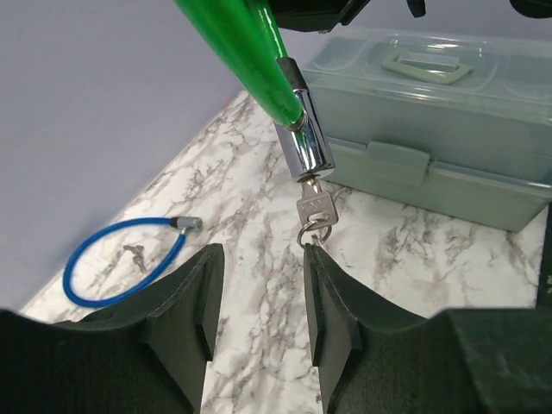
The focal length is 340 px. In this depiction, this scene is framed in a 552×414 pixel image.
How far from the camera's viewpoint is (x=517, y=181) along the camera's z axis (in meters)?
0.443

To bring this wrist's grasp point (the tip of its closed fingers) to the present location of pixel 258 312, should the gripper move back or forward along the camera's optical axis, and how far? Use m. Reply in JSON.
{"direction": "forward", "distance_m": 0.358}

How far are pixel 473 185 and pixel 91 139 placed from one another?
2.053ft

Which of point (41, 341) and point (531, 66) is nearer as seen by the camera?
point (41, 341)

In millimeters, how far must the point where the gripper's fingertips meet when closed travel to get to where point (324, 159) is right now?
50

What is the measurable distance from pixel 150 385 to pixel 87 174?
635 mm

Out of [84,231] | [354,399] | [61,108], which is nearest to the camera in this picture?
[354,399]

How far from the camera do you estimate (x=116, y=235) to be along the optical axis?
25.56 inches

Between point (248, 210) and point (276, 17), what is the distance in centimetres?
46.8

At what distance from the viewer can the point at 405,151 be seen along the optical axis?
1.582 ft

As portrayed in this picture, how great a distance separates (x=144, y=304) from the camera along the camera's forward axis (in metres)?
0.081

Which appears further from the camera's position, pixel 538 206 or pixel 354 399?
pixel 538 206

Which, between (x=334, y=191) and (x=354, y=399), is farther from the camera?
(x=334, y=191)

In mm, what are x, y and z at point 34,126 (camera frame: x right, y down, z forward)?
(-374, -130, 512)

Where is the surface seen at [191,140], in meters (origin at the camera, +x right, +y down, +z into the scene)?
(-0.208, -0.170, 0.808)

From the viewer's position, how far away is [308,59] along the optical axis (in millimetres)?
548

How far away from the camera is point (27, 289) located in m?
0.576

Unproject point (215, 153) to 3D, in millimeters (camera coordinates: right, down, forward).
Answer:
(-143, -129, 760)

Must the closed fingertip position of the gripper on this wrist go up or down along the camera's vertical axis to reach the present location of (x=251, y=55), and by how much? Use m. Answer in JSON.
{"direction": "up", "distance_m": 0.059}

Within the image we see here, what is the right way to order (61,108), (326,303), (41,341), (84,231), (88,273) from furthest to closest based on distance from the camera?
(84,231)
(88,273)
(61,108)
(326,303)
(41,341)

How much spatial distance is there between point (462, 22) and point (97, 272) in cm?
79.2

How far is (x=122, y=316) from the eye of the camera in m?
0.072

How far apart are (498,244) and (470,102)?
235 mm

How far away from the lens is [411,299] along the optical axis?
1.590 feet

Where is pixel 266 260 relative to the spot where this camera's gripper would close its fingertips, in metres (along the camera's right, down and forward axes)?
(-0.014, 0.063, 0.413)

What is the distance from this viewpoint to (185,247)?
1.987 feet

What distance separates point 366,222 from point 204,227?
0.291 m
